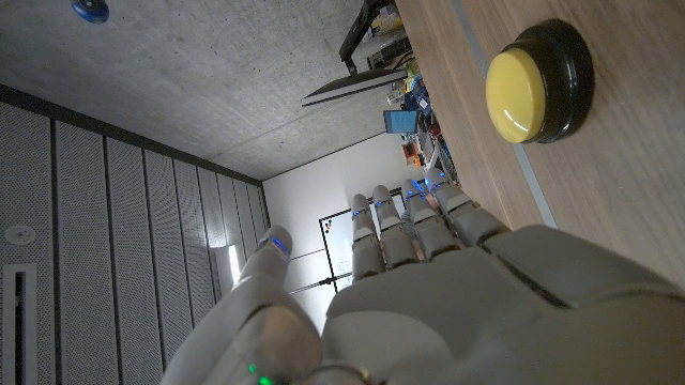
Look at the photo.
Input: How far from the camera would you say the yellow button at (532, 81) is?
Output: about 0.17 m
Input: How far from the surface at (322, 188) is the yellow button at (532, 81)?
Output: about 2.91 m
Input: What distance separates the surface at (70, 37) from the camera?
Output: about 1.03 m
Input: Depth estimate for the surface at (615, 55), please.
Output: about 0.14 m
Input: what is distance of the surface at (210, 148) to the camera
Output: about 2.16 m
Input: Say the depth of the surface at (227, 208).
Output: about 2.53 m
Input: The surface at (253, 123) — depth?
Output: about 1.96 m
